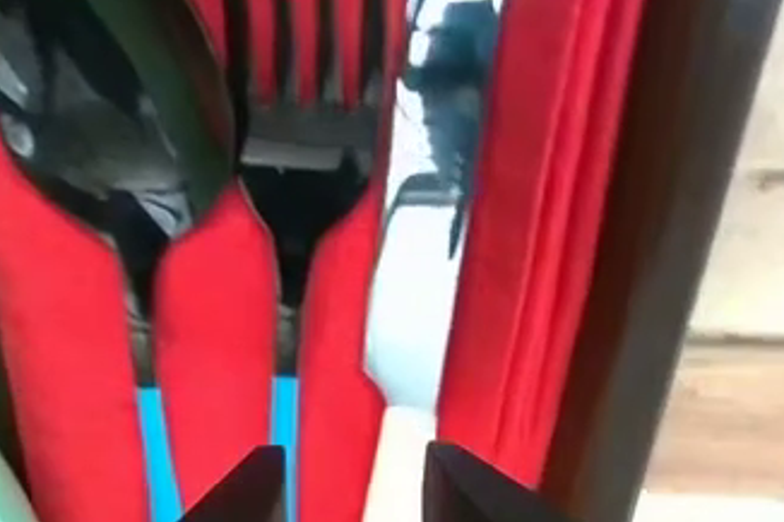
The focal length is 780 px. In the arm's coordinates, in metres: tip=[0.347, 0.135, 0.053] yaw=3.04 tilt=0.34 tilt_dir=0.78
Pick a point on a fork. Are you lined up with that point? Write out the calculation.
Fork: pixel (311, 51)
Spot straight below the gripper: (394, 297)
Offset right in the image ≈ -0.017 m
Offset up in the image ≈ 0.043 m
Image right, in the arm's axes = (cos(yaw), sin(yaw)) = (cos(3.04), sin(3.04)) = (-0.995, 0.101)
Image up, in the arm's axes = (-sin(yaw), cos(yaw)) = (-0.101, -0.995)
Move = offset right · image right + offset up · image up = -0.017 · (-0.995, 0.101) + 0.043 · (-0.101, -0.995) = (0.013, -0.045) m
Goal = tip + move = (0.347, 0.135) + (0.013, -0.045) = (0.360, 0.090) m
Length of the move = √(0.013² + (-0.045)²) = 0.047 m
Lined up (within 0.02 m)? 0.047 ≥ 0.02, so no
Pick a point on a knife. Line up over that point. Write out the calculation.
Knife: pixel (419, 246)
Spot straight below the gripper: (394, 297)
Offset right in the image ≈ 0.004 m
Offset up in the image ≈ 0.010 m
Image right, in the arm's axes = (cos(yaw), sin(yaw)) = (cos(3.04), sin(3.04)) = (-0.995, 0.101)
Image up, in the arm's axes = (-sin(yaw), cos(yaw)) = (-0.101, -0.995)
Move = offset right · image right + offset up · image up = 0.004 · (-0.995, 0.101) + 0.010 · (-0.101, -0.995) = (-0.005, -0.010) m
Goal = tip + move = (0.347, 0.135) + (-0.005, -0.010) = (0.342, 0.125) m
Length of the move = √((-0.005)² + (-0.010)²) = 0.011 m
Lined up before the move (within 0.02 m)? 0.011 < 0.02, so yes
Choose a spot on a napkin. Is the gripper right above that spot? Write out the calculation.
Napkin: pixel (193, 390)
Spot straight below the gripper: (394, 297)
Offset right in the image ≈ -0.040 m
Offset up in the image ≈ -0.025 m
Image right, in the arm's axes = (cos(yaw), sin(yaw)) = (cos(3.04), sin(3.04)) = (-0.995, 0.101)
Image up, in the arm's axes = (-sin(yaw), cos(yaw)) = (-0.101, -0.995)
Move = offset right · image right + offset up · image up = -0.040 · (-0.995, 0.101) + (-0.025) · (-0.101, -0.995) = (0.042, 0.021) m
Goal = tip + move = (0.347, 0.135) + (0.042, 0.021) = (0.389, 0.156) m
Length of the move = √(0.042² + 0.021²) = 0.047 m
Lined up (within 0.02 m)? 0.047 ≥ 0.02, so no
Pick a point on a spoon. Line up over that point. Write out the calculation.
Spoon: pixel (82, 75)
Spot straight below the gripper: (394, 297)
Offset right in the image ≈ -0.055 m
Offset up in the image ≈ 0.039 m
Image right, in the arm's axes = (cos(yaw), sin(yaw)) = (cos(3.04), sin(3.04)) = (-0.995, 0.101)
Image up, in the arm's axes = (-sin(yaw), cos(yaw)) = (-0.101, -0.995)
Move = offset right · image right + offset up · image up = -0.055 · (-0.995, 0.101) + 0.039 · (-0.101, -0.995) = (0.051, -0.044) m
Goal = tip + move = (0.347, 0.135) + (0.051, -0.044) = (0.398, 0.091) m
Length of the move = √(0.051² + (-0.044)²) = 0.067 m
Lined up before the move (within 0.02 m)? 0.067 ≥ 0.02, so no
